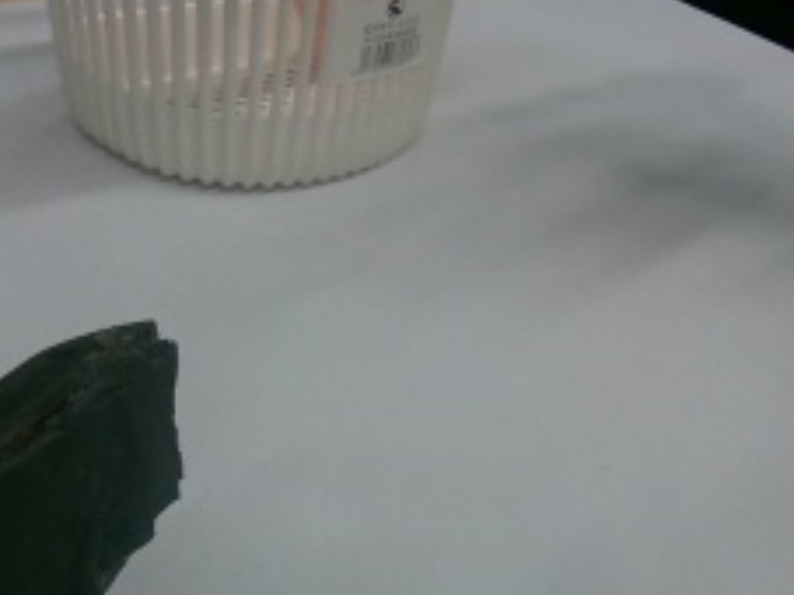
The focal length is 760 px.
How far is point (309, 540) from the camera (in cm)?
17.6
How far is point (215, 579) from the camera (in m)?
0.164
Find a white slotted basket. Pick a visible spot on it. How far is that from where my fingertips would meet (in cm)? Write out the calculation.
Where the fingertips would meet: pixel (537, 376), depth ~ 11.4 cm
White slotted basket: pixel (253, 19), depth ~ 23.2 cm
Ahead = object depth - fingertip depth = 23.2 - 11.4 = 11.8 cm
Right of the fingertips ~ -7.7 cm
Down from the fingertips ~ -10.2 cm
Total distance = sqrt(ahead**2 + right**2 + down**2) = sqrt(11.8**2 + (-7.7)**2 + (-10.2)**2) = 17.4 cm
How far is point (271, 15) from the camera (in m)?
0.233
